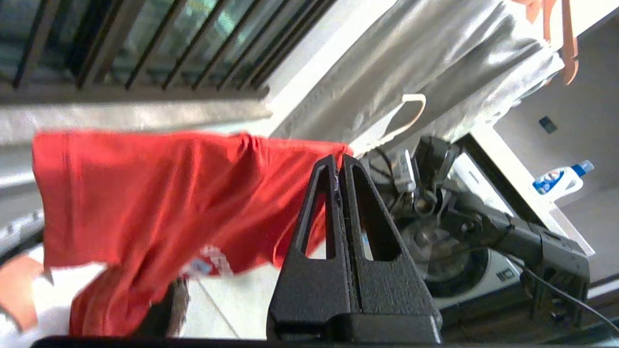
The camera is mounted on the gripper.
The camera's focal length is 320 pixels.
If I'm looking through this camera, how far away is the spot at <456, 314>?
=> It's roughly 56 centimeters from the lens.
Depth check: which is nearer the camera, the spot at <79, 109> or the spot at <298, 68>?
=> I'd say the spot at <79, 109>.
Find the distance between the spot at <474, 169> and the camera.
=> Around 143 centimeters.
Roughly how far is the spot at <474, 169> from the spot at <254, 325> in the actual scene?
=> That's roughly 115 centimeters.
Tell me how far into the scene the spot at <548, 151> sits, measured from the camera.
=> 182 centimeters, roughly.
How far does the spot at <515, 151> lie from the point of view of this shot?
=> Estimated at 188 centimeters.
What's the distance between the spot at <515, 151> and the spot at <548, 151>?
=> About 17 centimeters apart.
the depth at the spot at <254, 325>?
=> About 113 centimeters from the camera.
